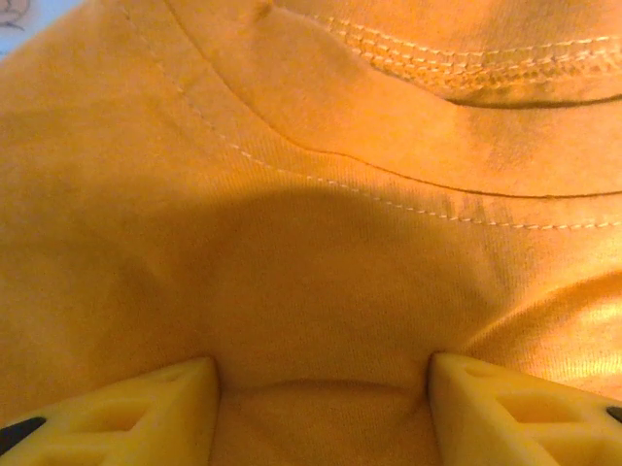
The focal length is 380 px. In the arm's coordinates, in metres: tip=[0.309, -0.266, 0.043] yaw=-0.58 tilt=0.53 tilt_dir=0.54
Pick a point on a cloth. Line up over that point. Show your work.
Cloth: at (247, 191)
Where the gripper would land: (321, 371)
Error right in the picture ≈ -0.018 m
Error up in the picture ≈ 0.044 m
Picture right, in the arm's axes = (cos(yaw), sin(yaw)) = (cos(-0.58), sin(-0.58)) = (0.836, -0.548)
Picture up, in the arm's axes = (-sin(yaw), cos(yaw)) = (0.548, 0.836)
Move = error right × picture right + error up × picture up = -0.018 × (0.836, -0.548) + 0.044 × (0.548, 0.836) = (0.009, 0.047) m
Target = tip + move = (0.309, -0.266) + (0.009, 0.047) = (0.318, -0.219) m
Distance to move = √(0.009² + 0.047²) = 0.048 m
Lined up before moving (within 0.02 m)? 0.048 ≥ 0.02, so no
